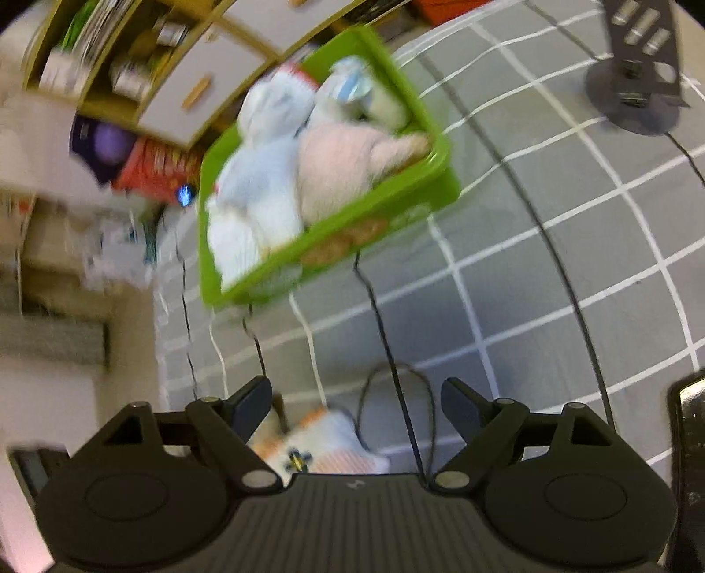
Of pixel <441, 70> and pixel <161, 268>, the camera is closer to pixel <441, 70>.
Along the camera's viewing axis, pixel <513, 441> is 70 millimetres out.
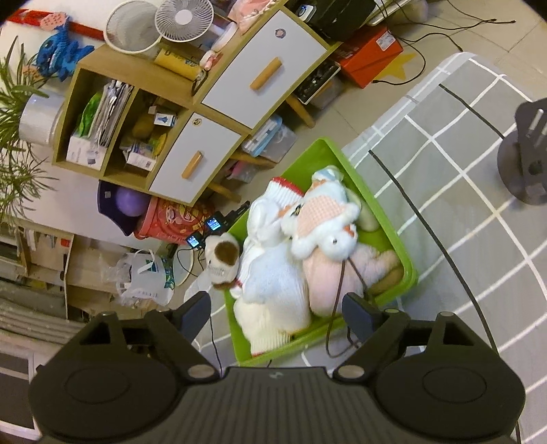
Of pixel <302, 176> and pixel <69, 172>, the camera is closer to pixel <302, 176>.
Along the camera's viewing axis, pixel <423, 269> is 234 millimetres out.
